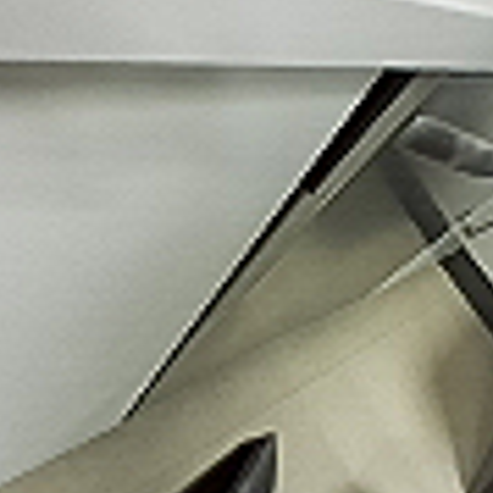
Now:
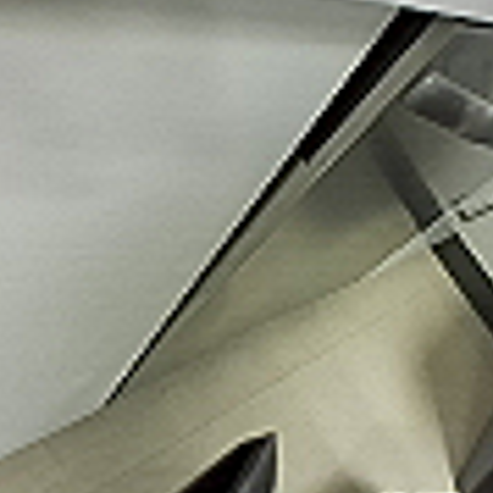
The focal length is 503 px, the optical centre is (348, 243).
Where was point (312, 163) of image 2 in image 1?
[318, 192]
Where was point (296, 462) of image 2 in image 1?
[308, 475]
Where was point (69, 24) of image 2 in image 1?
[106, 96]
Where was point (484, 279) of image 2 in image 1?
[490, 290]
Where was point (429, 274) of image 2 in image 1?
[436, 286]
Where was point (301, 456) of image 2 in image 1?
[313, 470]
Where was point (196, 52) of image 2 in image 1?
[211, 109]
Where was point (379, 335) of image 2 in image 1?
[388, 349]
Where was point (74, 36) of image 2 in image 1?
[110, 104]
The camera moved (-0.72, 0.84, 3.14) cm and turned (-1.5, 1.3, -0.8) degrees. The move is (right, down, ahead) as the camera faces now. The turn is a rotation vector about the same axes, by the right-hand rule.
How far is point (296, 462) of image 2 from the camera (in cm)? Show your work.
Same point in image 1: (308, 475)
Lens distortion: small
Corrected for the turn = (308, 475) rotated by (1.5, -1.3, 0.8) degrees = (294, 459)
Parallax in y = 459 − 462 = -3 px, too small to triangulate
Depth by eye ≈ 99.1 cm
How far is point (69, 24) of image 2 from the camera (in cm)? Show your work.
Same point in image 1: (106, 96)
Lens distortion: small
Corrected for the turn = (106, 96) rotated by (1.5, -1.3, 0.8) degrees = (92, 76)
Parallax in y = 76 − 24 = 52 px
Pixels from centre = 76 − 243 = -167 px
Depth = (focal length × move down − pixels from centre × move ahead) ÷ parallax = (503 × 0.84 − (-167) × 3.14) ÷ 52 = (422.52 − (-524.38)) ÷ 52 = 946.9 ÷ 52 = 18.2 cm
